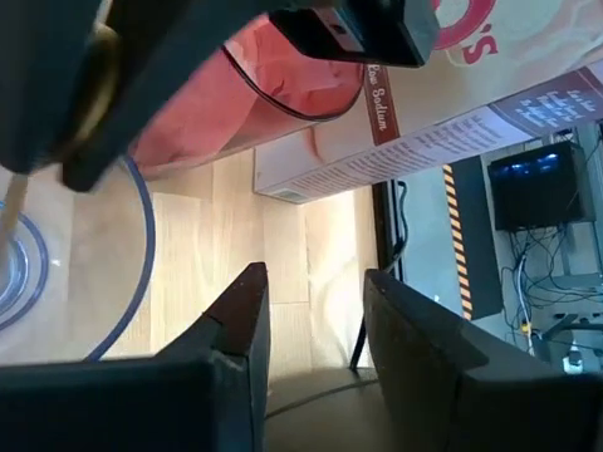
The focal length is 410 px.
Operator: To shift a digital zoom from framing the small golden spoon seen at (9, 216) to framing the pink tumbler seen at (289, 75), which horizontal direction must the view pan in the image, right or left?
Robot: Right
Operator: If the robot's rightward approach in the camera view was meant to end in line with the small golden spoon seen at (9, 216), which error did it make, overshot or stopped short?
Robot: Overshot
